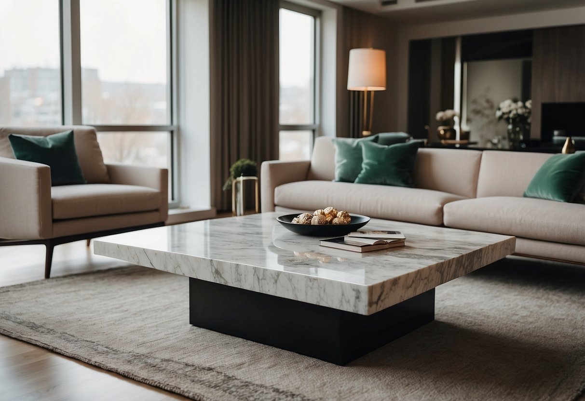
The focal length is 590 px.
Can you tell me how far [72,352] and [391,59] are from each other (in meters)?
7.07

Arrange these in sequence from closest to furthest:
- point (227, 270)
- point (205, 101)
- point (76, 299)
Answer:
point (227, 270), point (76, 299), point (205, 101)

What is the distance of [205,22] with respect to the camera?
219 inches

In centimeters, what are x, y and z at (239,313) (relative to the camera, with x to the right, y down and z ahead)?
(-21, 45, 235)

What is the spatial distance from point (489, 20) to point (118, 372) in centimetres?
714

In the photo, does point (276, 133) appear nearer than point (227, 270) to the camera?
No

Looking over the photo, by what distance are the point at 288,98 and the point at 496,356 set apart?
5.19 meters

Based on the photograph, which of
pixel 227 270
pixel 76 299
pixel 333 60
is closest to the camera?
pixel 227 270

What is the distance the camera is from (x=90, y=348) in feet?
7.27

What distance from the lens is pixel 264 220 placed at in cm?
305

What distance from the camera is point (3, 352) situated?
7.21ft

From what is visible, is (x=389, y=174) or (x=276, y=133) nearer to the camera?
(x=389, y=174)

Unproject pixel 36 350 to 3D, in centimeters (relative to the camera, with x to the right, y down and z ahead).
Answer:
(-97, 57, 223)

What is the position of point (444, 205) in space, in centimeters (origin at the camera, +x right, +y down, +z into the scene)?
(93, 3, 359)

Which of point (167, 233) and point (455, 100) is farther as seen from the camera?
point (455, 100)

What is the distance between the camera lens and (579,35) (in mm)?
6859

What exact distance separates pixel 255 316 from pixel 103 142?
3.39 metres

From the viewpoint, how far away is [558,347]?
228 cm

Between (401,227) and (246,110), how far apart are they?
3.56 meters

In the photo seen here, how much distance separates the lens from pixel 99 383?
6.31 feet

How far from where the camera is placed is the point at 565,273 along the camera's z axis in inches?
140

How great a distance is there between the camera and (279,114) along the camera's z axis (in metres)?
6.84

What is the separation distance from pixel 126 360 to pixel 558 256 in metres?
2.22
